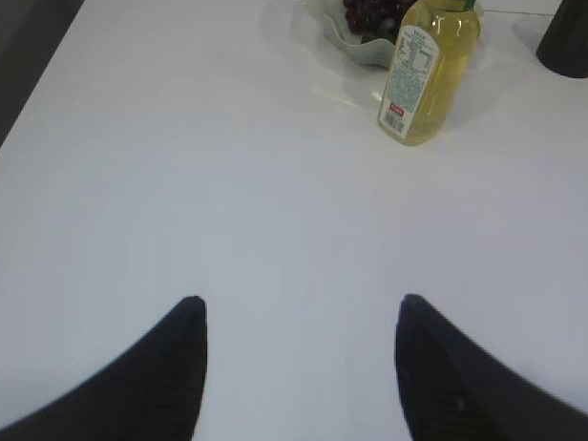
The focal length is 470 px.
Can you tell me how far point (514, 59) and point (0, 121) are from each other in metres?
0.700

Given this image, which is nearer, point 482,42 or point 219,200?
point 219,200

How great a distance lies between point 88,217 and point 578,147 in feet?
1.571

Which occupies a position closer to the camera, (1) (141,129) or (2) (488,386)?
(2) (488,386)

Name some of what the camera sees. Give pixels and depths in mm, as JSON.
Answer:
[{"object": "plate", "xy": [331, 30], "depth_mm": 528}, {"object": "bottle", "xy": [427, 69], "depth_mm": 400}]

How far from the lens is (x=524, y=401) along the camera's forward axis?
7.5cm

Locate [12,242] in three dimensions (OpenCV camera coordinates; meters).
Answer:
(-0.226, 0.018, 0.382)

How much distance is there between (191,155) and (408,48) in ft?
0.720

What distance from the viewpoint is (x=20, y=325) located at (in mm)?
343

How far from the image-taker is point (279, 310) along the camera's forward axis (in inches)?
14.21

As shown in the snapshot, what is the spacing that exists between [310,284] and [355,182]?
0.384 ft

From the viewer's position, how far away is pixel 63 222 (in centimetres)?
39.5

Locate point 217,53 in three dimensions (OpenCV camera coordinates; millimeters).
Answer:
(-89, -194, 542)

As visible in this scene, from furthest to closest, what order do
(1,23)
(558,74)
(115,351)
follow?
(1,23) → (558,74) → (115,351)

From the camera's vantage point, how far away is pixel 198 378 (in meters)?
0.110

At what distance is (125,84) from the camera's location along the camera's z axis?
1.647 feet

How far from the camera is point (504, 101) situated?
0.521 meters

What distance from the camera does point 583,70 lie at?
0.543 meters
